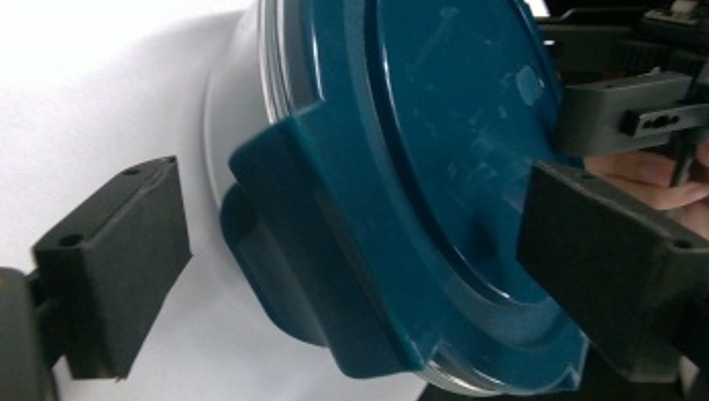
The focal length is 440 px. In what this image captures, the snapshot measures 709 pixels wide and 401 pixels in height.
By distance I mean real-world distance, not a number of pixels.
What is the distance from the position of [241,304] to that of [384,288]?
7.1cm

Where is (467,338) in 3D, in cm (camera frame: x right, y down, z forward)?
(2.3, 2.8, 9.1)

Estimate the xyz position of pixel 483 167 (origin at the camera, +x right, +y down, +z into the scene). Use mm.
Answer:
(32, -8, 114)

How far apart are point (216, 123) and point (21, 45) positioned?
0.171 feet

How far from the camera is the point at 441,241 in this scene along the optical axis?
93 millimetres

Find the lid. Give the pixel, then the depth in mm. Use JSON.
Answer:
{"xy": [443, 135], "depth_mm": 102}

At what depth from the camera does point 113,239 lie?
0.066m

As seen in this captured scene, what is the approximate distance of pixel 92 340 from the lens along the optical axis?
0.064 m

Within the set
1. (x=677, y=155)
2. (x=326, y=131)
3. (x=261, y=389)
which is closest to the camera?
(x=326, y=131)

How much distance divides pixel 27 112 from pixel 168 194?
47mm

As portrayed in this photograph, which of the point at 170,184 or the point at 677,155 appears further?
the point at 677,155

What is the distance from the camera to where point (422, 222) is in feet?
0.300

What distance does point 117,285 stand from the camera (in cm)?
6.7

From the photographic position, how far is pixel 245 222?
0.088 m

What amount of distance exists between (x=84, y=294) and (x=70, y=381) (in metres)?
0.050

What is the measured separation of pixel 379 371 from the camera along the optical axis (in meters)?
0.080

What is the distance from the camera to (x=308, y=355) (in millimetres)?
147

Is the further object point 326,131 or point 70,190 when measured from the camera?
point 70,190
